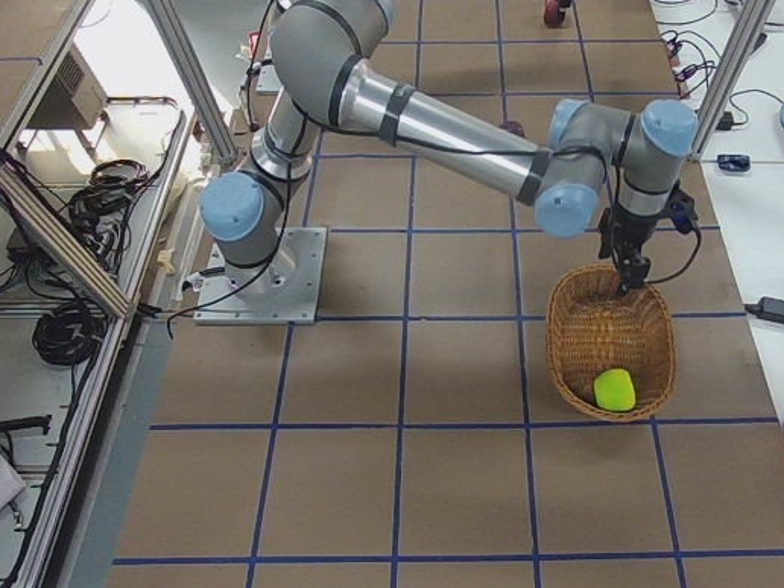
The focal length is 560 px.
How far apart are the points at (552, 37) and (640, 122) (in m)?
1.105
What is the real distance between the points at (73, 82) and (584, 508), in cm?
245.5
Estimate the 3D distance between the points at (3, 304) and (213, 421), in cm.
149.0
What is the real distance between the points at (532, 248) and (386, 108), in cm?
62.6
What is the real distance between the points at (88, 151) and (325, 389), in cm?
203.8
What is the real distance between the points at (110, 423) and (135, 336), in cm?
32.5
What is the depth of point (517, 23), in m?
1.710
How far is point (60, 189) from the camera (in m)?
2.278
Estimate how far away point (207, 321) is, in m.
1.177
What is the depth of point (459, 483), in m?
1.009
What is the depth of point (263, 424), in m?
1.067
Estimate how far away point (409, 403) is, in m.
1.087
